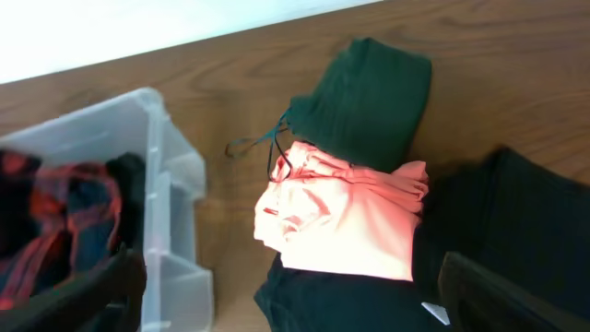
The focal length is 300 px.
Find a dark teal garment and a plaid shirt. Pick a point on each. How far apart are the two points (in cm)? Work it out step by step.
Dark teal garment: pixel (357, 116), depth ~ 34.9 cm
Plaid shirt: pixel (60, 202), depth ~ 34.7 cm
Offset in the image plane ~ 36.2 cm
Depth offset = 34.9 - 34.7 = 0.2 cm
Total distance = sqrt(offset in the image plane**2 + depth offset**2) = sqrt(36.2**2 + 0.2**2) = 36.2 cm
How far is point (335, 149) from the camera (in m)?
0.35
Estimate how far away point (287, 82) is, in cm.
46.2
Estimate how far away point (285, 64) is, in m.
0.48
